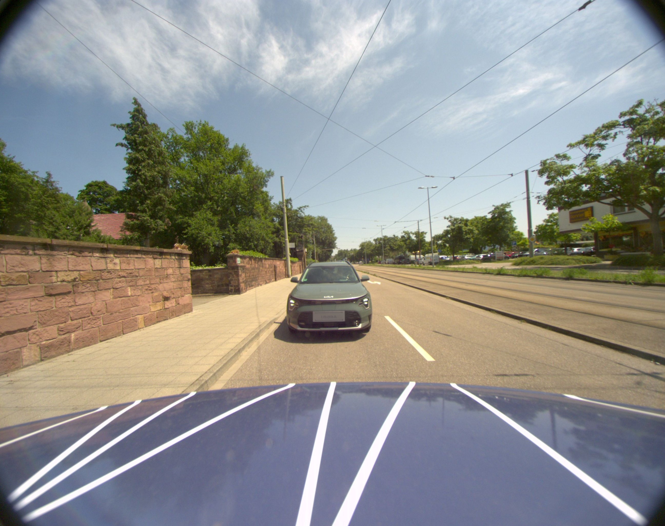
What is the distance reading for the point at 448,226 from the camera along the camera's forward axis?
150 ft

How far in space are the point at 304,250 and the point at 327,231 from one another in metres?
40.6

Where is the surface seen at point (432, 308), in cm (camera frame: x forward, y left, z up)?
(808, -342, -147)

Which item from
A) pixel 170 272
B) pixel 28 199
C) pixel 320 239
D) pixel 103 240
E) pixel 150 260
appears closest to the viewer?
pixel 150 260

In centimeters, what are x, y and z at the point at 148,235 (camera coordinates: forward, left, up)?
(1318, 1043, 167)

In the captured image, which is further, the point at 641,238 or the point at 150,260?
the point at 641,238

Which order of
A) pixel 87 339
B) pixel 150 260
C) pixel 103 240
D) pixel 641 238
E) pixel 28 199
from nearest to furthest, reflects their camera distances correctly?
1. pixel 87 339
2. pixel 150 260
3. pixel 103 240
4. pixel 641 238
5. pixel 28 199

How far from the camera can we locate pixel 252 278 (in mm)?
14337

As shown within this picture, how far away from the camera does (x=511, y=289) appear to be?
34.5ft

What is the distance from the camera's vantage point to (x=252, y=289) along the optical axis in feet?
46.0

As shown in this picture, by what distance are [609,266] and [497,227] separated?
25.1 metres

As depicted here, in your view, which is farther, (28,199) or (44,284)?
(28,199)

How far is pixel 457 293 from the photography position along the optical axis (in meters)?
10.4

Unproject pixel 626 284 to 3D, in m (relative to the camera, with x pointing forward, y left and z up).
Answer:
(8.90, -11.17, -0.71)

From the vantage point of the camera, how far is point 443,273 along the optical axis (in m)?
22.4

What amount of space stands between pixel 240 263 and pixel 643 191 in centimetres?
2632

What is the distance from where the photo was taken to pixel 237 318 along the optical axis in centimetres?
720

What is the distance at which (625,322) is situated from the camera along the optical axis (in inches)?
201

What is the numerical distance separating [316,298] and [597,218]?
117 feet

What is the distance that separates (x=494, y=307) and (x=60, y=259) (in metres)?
10.4

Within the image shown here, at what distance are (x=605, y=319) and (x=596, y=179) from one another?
1796 cm

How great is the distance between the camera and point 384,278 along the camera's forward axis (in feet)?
68.5

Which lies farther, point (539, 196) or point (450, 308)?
point (539, 196)
